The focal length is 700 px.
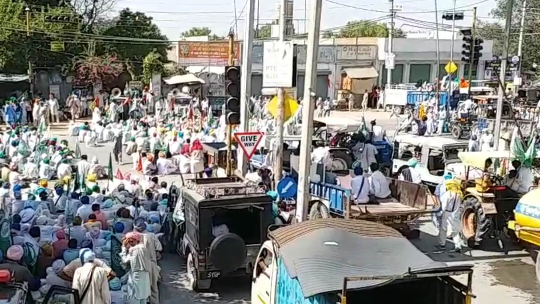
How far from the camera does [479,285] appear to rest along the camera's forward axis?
12.4 m

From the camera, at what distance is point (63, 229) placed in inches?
445

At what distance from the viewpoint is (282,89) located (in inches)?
551

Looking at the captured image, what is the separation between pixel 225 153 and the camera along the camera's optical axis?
19.7m

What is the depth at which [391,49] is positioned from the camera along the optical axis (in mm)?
57544

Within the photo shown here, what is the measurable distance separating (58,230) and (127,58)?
37.1 m

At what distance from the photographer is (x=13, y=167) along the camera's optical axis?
63.1 feet

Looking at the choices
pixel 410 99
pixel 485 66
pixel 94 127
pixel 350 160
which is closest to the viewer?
pixel 350 160

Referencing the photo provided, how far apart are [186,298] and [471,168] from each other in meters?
8.75

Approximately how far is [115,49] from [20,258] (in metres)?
38.8

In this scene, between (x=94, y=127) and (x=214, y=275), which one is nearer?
(x=214, y=275)

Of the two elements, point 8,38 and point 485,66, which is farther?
point 485,66

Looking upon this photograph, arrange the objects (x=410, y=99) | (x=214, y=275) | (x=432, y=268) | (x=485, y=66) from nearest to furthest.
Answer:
1. (x=432, y=268)
2. (x=214, y=275)
3. (x=410, y=99)
4. (x=485, y=66)

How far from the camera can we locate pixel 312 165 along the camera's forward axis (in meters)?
17.6

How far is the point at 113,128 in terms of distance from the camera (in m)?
29.8

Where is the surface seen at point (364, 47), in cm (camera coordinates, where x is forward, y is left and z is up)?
(5590, -738, 822)

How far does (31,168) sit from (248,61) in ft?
24.8

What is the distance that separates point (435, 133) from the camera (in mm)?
33371

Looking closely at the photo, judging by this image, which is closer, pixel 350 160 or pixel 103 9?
pixel 350 160

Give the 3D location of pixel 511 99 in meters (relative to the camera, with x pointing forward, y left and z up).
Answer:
(39.51, -13.25, 2.84)

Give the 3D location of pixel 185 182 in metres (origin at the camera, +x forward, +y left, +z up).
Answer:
(13.80, 1.68, -0.60)

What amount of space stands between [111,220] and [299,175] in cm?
347

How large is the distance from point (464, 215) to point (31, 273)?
9.16m
